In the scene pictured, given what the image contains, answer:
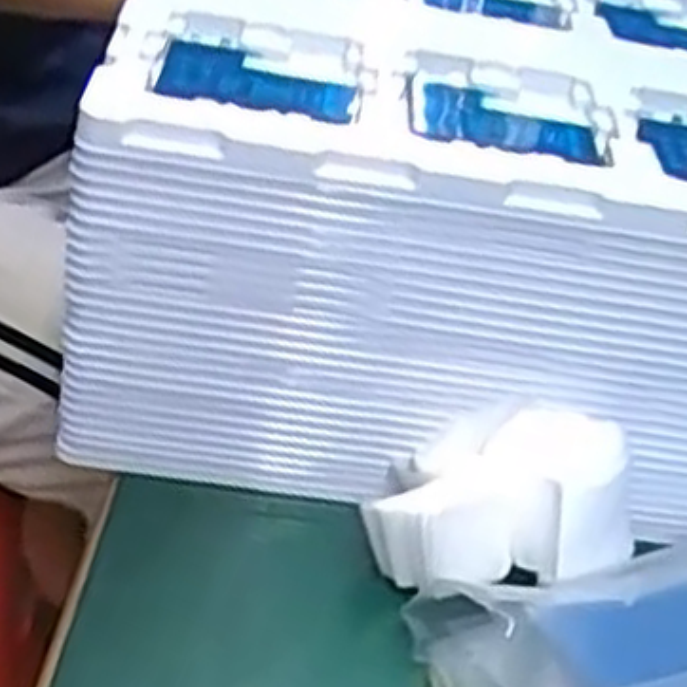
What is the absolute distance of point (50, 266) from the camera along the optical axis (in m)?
0.852

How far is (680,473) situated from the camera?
0.545 m

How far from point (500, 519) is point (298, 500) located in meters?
0.097

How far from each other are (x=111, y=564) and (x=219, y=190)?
152 millimetres

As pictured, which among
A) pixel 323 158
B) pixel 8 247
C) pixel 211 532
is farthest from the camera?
pixel 8 247

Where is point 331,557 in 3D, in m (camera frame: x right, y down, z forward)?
(-0.005, 0.086, 0.533)

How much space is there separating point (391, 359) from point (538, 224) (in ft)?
0.265

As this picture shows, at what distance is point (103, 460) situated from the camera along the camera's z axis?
54.9 centimetres

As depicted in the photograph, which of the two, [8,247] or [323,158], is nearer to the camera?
[323,158]

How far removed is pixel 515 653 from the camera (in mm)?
485

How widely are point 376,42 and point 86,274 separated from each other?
6.10 inches

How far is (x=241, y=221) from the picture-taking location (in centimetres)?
48.1

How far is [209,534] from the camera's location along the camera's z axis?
21.03 inches

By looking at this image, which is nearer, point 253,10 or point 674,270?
point 674,270

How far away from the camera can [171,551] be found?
0.522 m

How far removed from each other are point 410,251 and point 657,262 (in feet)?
0.301

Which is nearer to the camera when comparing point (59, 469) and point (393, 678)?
point (393, 678)

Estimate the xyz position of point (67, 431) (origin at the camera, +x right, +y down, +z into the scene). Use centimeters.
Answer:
(-11.3, 3.6, 54.7)

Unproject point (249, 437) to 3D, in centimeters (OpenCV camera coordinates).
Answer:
(-3.8, 3.8, 54.1)

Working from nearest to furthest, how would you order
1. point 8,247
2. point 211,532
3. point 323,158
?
point 323,158
point 211,532
point 8,247

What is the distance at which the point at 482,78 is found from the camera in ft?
1.833

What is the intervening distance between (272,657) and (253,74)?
0.224 m

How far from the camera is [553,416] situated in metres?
0.519
